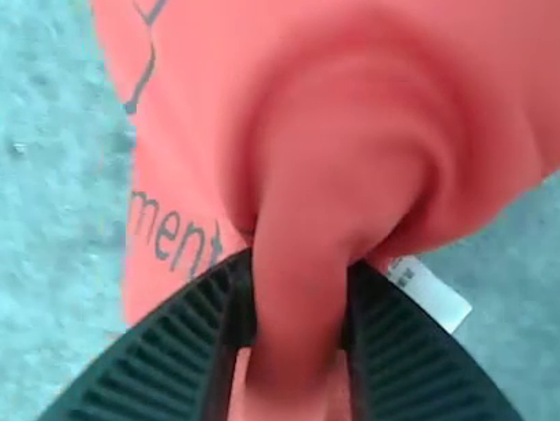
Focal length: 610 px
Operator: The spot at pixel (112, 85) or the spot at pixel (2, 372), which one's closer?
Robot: The spot at pixel (112, 85)
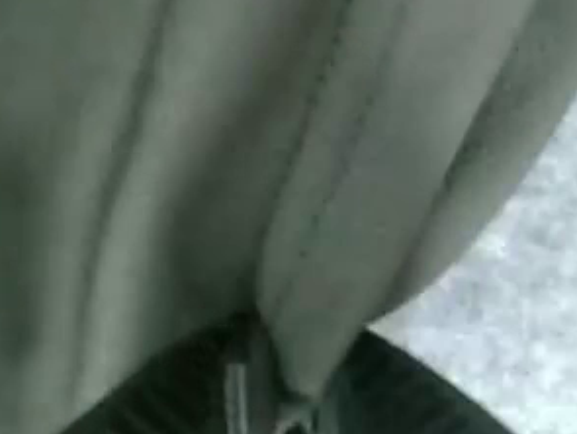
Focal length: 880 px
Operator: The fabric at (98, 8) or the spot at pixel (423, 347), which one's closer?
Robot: The fabric at (98, 8)
